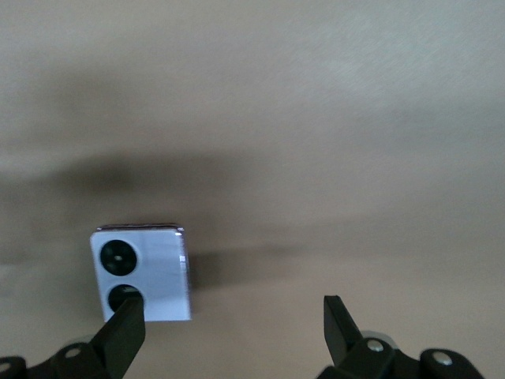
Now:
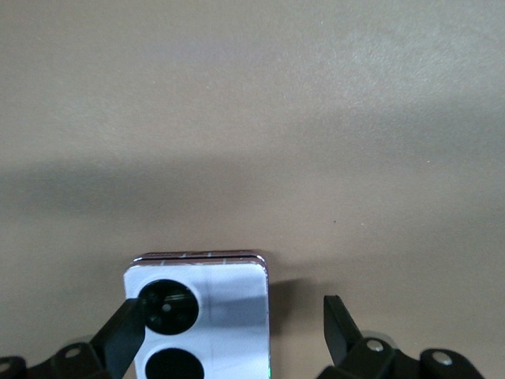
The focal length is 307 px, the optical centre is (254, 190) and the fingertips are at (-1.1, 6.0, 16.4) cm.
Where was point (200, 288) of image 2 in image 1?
[139, 246]
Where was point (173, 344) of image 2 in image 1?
[123, 282]
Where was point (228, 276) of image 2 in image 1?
[157, 238]
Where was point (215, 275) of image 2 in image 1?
[149, 237]
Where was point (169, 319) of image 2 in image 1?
[119, 265]
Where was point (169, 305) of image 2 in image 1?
[119, 256]
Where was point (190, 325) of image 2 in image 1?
[133, 270]
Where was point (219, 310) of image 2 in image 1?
[152, 260]
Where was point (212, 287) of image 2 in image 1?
[147, 245]
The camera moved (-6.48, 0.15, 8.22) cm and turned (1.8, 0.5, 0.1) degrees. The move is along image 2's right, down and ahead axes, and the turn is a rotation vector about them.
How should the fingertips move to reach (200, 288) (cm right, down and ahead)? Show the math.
Same point in image 1: (139, 246)
Lens distortion: small
Without the rotation = (139, 246) rotated by (-1.8, -0.5, -0.1) degrees = (135, 256)
Parallax in x = 135 - 200 = -65 px
Pixels from centre = 135 - 254 = -119 px
Depth = (focal length × move right - pixels from centre × move ahead) / parallax = (307 × (-6.48) - (-119) × 8.22) / (-65) = (-1989.36 - (-978.18)) / (-65) = -1011.18 / (-65) = 15.6 cm
Right of the camera = (x - centre x) × depth / focal length = (200 - 254) × 15.6 / 307 = -2.7 cm
Down from the camera = (y - centre y) × depth / focal length = (288 - 190) × 15.6 / 307 = 5.0 cm
Offset = (right, down, depth) - fingertips = (-2.7, 5.0, 15.6) - (-1.1, 6.0, 16.4) = (-1.6, -1.0, -0.8) cm
Would closing now pinch that exact spot? maybe
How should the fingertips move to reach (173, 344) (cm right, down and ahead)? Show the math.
Same point in image 1: (123, 282)
Lens distortion: small
Without the rotation = (123, 282) rotated by (-1.8, -0.5, -0.1) degrees = (119, 293)
Parallax in x = 119 - 173 = -54 px
Pixels from centre = 119 - 254 = -135 px
Depth = (focal length × move right - pixels from centre × move ahead) / parallax = (307 × (-6.48) - (-135) × 8.22) / (-54) = (-1989.36 - (-1109.7)) / (-54) = -879.66 / (-54) = 16.3 cm
Right of the camera = (x - centre x) × depth / focal length = (173 - 254) × 16.3 / 307 = -4.3 cm
Down from the camera = (y - centre y) × depth / focal length = (344 - 190) × 16.3 / 307 = 8.2 cm
Offset = (right, down, depth) - fingertips = (-4.3, 8.2, 16.3) - (-1.1, 6.0, 16.4) = (-3.2, 2.2, -0.1) cm
Would closing now pinch that exact spot? no
